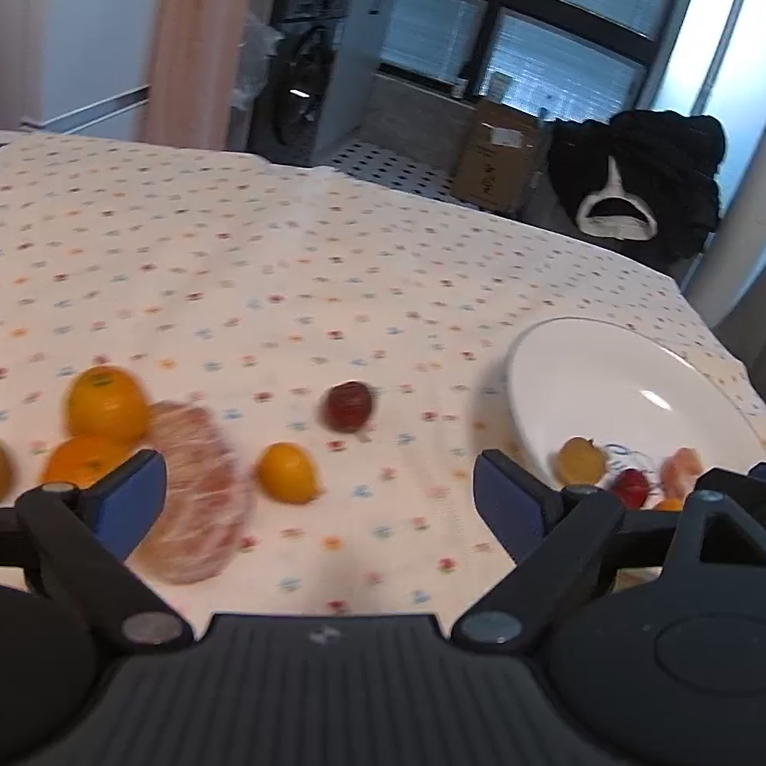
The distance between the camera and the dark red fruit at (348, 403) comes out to 28.5 cm.
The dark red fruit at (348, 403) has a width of 2.5 cm.
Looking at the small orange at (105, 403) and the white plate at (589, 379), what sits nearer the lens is the small orange.
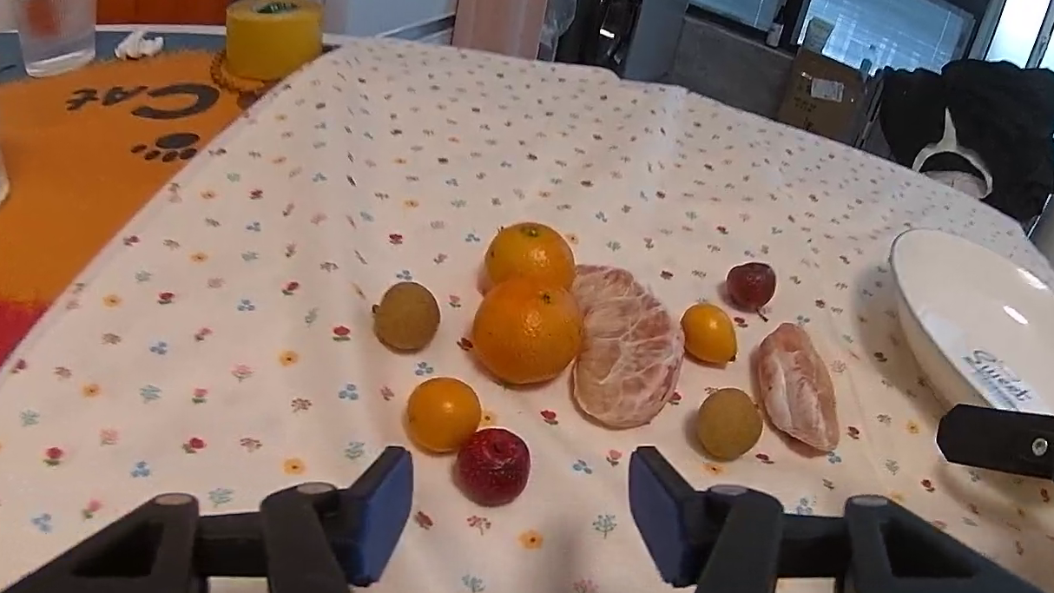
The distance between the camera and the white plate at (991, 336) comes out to 34.1 cm.
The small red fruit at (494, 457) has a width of 2.4 cm.
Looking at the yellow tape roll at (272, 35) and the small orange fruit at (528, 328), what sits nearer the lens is the small orange fruit.
